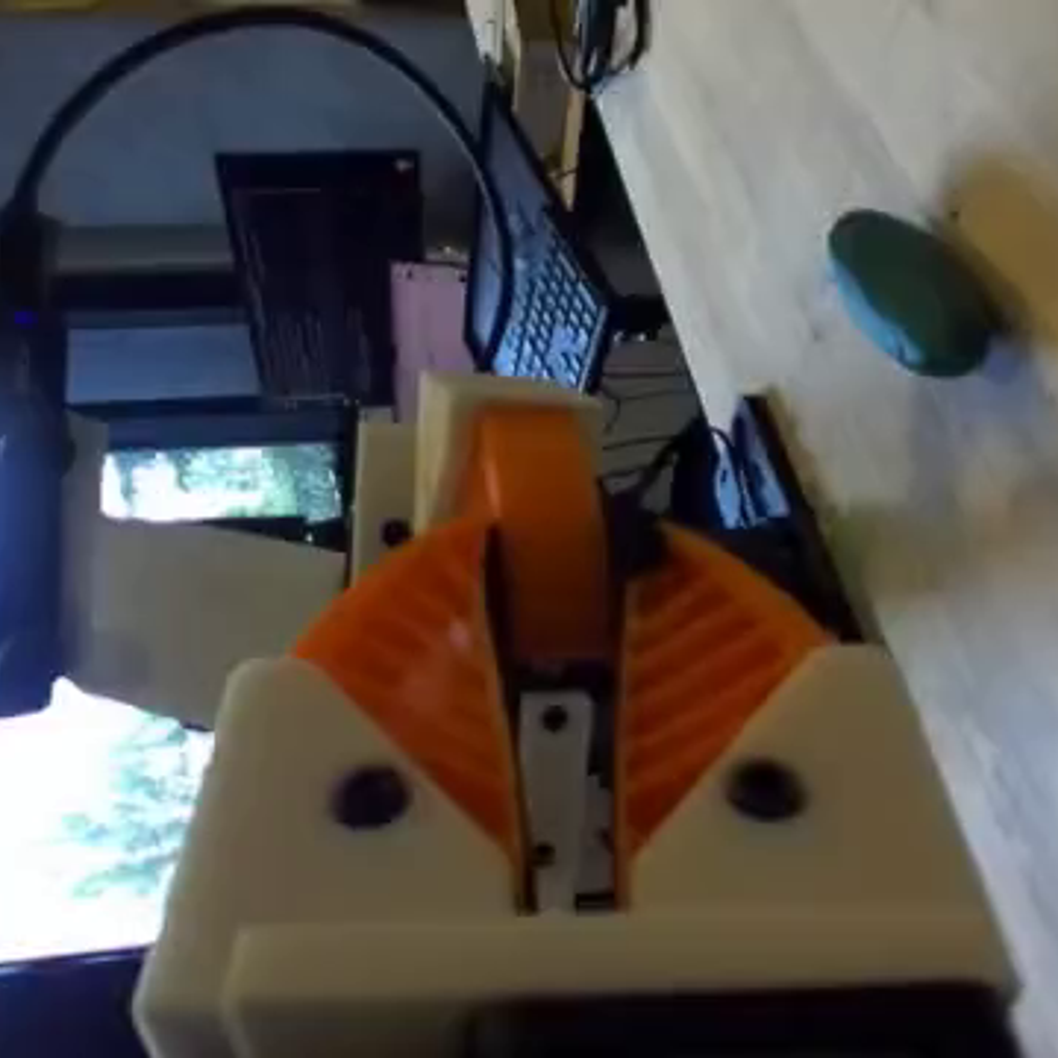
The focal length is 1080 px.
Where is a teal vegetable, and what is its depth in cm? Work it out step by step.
Location: (912, 292)
Edges: (870, 336), (952, 243)
Apparent span = sqrt((952 - 870)**2 + (336 - 243)**2) = 124 px
True span ~ 3.6 cm
Depth = focal length * true span / apparent span = 1080 * 3.6 / 124 = 31.4 cm
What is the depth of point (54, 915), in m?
3.078
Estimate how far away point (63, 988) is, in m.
1.985
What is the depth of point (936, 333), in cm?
31.3
